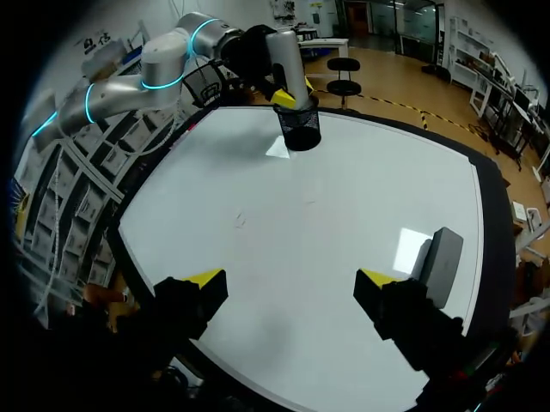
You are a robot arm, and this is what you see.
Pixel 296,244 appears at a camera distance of 10.5 in.
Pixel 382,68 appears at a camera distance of 94.2 in.
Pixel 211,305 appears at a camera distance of 2.9 in.
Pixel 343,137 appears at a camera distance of 14.4 in.
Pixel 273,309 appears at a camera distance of 8.8 in.
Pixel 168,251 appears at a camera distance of 12.1 in.
